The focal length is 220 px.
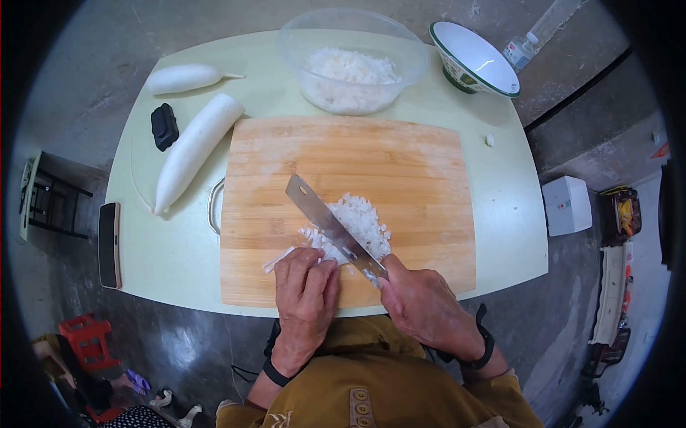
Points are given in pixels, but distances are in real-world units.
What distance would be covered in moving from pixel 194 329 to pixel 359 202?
1133 millimetres

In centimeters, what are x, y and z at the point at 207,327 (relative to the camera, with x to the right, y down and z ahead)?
(-67.0, 56.5, 84.1)

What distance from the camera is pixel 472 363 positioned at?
175 millimetres

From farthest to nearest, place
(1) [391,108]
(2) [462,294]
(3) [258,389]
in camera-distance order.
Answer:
(1) [391,108] → (2) [462,294] → (3) [258,389]

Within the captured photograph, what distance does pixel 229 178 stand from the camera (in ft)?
0.92

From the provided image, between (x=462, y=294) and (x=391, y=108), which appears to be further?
(x=391, y=108)

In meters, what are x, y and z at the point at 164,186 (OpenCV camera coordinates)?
(-0.257, -0.041, 0.242)

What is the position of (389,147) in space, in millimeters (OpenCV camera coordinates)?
(73, -101, 313)

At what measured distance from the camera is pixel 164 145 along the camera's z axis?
28.5cm

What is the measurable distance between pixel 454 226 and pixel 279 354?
305 millimetres

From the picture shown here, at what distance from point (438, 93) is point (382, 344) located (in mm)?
506

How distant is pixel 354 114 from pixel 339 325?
37.0 centimetres

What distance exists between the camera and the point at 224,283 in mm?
258

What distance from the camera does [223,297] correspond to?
0.834ft

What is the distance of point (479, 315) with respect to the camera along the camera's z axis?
23.3 cm

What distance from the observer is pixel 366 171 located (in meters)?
0.30

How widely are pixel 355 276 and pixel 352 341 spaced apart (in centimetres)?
16.6

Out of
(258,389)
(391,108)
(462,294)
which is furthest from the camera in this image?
(391,108)

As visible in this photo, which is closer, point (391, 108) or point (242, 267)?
point (242, 267)

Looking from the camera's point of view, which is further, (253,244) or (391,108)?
(391,108)

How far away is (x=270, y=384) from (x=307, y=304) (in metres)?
0.16

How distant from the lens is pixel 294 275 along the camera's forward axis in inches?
8.54

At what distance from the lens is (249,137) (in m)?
0.29
